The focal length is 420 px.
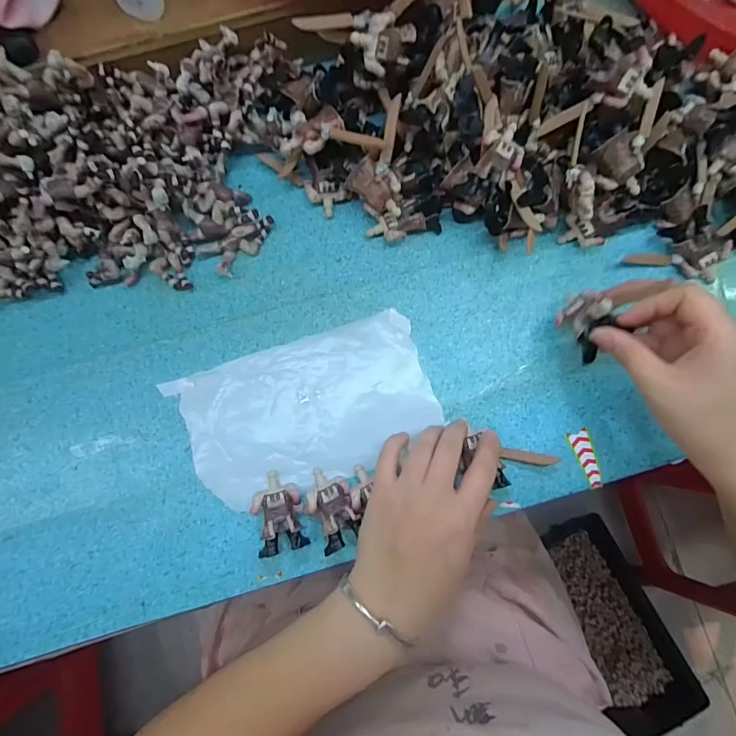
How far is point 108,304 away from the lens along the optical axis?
351 mm

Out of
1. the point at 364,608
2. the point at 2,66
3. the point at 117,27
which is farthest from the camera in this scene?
the point at 117,27

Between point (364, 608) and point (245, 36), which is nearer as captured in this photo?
point (364, 608)

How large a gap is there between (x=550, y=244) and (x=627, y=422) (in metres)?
0.162

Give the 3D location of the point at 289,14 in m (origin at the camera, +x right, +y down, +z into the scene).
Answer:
(-0.062, -0.278, 0.330)

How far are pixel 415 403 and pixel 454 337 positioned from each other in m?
0.065

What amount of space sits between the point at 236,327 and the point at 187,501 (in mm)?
144

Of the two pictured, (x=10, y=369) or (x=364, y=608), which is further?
(x=10, y=369)

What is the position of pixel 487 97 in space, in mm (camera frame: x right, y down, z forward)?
(90, -202, 314)

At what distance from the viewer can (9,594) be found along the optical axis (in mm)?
315

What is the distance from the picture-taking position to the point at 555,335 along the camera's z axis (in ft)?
1.162

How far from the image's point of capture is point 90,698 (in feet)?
2.681

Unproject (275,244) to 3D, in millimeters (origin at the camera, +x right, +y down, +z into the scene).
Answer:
(-79, -106, 361)

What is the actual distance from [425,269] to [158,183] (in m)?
0.218

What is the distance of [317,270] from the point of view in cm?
35.9

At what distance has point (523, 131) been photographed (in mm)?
346

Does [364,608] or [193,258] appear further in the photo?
[193,258]

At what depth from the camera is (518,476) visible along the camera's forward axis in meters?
0.336

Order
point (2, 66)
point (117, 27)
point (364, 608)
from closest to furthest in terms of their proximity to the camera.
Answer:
point (364, 608) < point (2, 66) < point (117, 27)

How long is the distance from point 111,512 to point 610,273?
0.452 m

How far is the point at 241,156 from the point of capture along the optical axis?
0.374 metres

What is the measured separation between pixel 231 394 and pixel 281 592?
0.246m

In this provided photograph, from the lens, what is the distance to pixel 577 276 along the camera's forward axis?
359 mm
